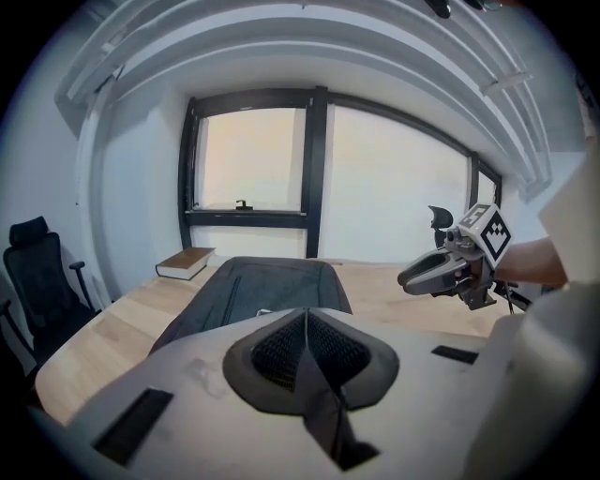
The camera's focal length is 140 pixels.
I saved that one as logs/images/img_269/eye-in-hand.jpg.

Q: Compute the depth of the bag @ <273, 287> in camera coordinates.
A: Roughly 0.274 m.
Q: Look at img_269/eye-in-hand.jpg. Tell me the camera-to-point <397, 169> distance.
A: It's 0.840 m away.
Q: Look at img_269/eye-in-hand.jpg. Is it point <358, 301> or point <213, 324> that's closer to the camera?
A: Closer: point <213, 324>
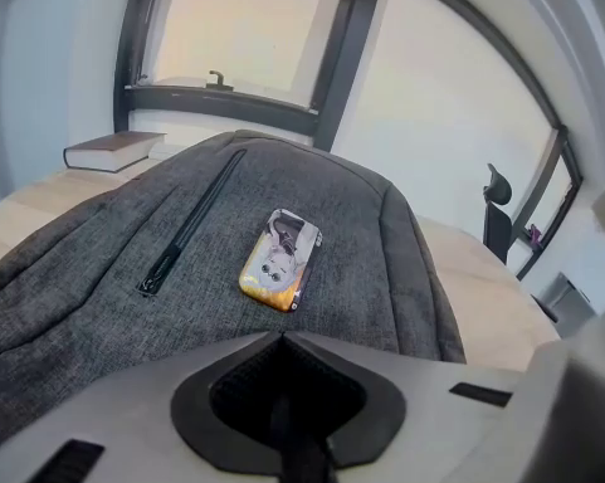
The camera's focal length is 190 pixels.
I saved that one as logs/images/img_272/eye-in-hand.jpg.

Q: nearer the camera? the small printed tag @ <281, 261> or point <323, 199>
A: The small printed tag @ <281, 261> is closer to the camera.
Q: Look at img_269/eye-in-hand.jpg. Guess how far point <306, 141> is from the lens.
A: 0.731 m from the camera.
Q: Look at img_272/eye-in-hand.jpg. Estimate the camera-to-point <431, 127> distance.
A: 0.717 m or so.
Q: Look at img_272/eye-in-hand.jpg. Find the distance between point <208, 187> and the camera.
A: It's about 0.141 m away.
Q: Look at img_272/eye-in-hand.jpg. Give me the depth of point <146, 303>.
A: The camera is 0.094 m from point <146, 303>.
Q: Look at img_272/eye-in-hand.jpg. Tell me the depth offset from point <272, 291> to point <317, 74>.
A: 0.465 m farther.
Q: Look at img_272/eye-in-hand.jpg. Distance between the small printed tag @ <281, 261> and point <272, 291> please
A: Roughly 0.021 m.
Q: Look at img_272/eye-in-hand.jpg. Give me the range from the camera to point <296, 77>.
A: Roughly 0.610 m.
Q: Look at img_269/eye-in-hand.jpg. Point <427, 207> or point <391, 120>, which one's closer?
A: Point <391, 120>, by the look of it.
